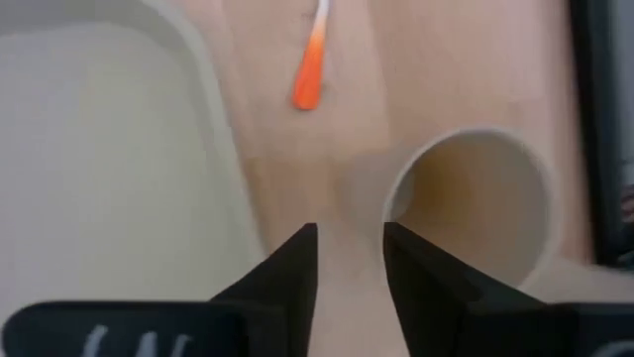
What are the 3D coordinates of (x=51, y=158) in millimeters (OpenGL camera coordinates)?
(-152, 13, -182)

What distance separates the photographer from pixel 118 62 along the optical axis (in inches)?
7.19

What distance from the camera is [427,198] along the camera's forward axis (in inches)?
8.58

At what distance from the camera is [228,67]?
195 millimetres

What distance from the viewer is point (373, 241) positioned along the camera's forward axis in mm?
229

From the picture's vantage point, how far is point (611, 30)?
0.226 meters

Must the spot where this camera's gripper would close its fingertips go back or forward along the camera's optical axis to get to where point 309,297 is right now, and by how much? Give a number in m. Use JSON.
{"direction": "back", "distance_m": 0.027}

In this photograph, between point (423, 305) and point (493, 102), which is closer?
point (423, 305)

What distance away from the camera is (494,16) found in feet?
0.738

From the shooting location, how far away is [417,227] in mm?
221

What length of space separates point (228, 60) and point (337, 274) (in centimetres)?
15.8

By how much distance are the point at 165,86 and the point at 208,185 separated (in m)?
0.063

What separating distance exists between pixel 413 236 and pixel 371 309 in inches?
6.46

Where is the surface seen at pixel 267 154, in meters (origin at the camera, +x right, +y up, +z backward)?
(-0.031, 0.017, -0.207)

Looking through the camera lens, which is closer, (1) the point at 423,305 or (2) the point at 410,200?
(1) the point at 423,305

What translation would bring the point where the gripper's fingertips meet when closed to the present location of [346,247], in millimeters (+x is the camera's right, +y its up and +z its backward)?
(10, -28, -116)

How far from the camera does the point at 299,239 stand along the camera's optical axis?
0.090m

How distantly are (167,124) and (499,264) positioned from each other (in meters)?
0.192

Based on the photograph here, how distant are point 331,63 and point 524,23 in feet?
0.484

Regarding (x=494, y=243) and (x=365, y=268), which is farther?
(x=365, y=268)

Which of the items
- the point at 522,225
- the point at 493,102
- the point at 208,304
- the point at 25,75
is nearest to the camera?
the point at 208,304

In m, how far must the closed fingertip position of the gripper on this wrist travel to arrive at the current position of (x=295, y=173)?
0.108

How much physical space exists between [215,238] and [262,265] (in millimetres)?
141

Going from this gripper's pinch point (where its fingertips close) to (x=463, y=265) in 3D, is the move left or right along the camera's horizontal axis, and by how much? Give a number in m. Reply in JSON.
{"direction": "right", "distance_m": 0.023}

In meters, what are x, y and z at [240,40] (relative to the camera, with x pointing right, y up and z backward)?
(-0.046, 0.085, -0.195)

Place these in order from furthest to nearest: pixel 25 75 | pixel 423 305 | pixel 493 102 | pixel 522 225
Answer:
1. pixel 493 102
2. pixel 25 75
3. pixel 522 225
4. pixel 423 305

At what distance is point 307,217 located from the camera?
21.7cm
